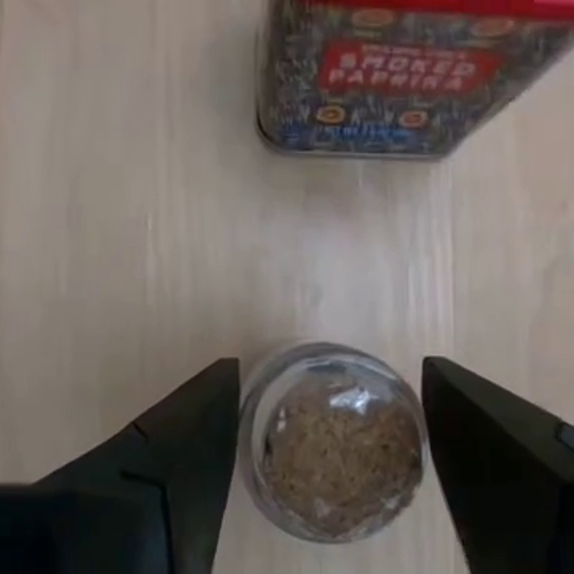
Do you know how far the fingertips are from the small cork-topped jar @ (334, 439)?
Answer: 16 millimeters
